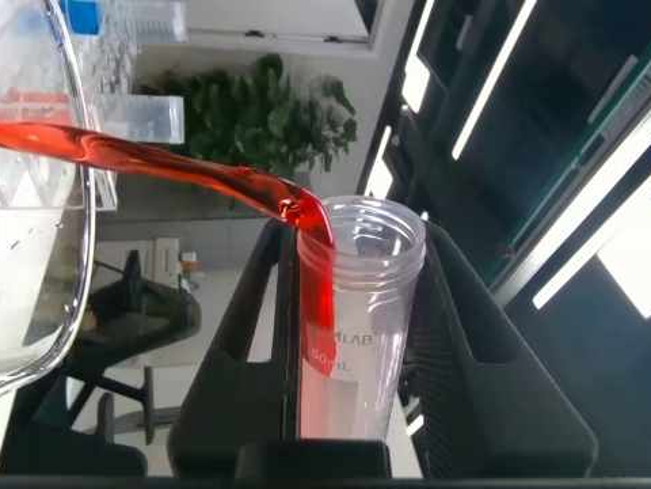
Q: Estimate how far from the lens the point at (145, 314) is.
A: Estimated at 105.4 in.
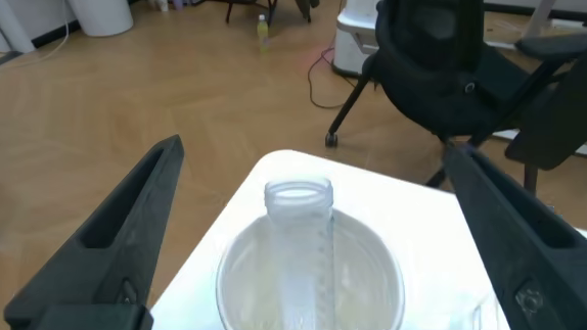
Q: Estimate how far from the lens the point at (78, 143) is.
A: Estimated at 55.9 in.
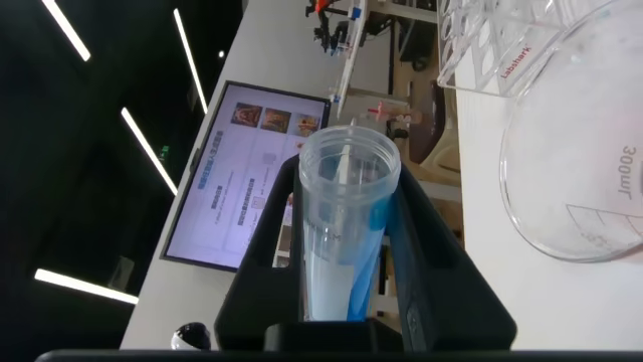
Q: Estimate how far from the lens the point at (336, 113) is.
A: Estimated at 147.4 in.
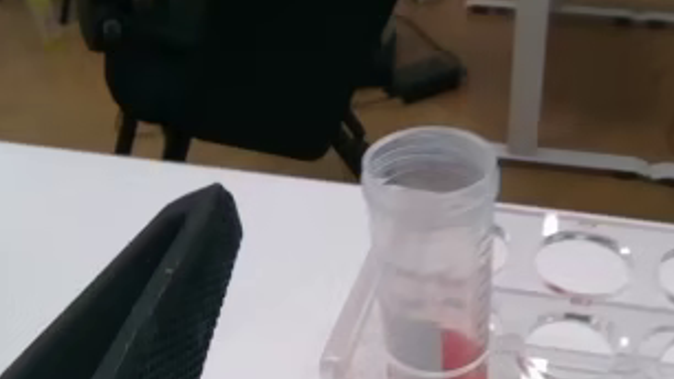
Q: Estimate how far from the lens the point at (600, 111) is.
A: Estimated at 72.0 in.
